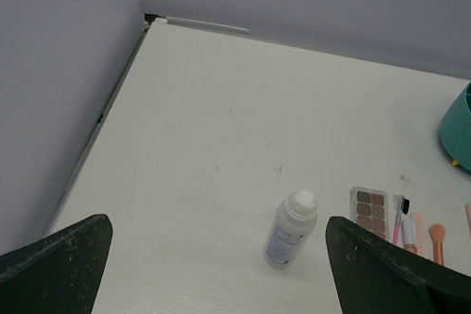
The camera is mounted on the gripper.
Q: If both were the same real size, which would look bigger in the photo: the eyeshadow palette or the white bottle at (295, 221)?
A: the white bottle
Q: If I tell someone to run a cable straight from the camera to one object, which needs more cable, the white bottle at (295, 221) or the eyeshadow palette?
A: the eyeshadow palette
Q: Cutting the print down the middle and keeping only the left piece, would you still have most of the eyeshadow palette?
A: no
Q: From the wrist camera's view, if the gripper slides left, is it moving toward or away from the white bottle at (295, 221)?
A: away from
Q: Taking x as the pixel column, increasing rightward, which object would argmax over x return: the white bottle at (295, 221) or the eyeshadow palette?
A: the eyeshadow palette
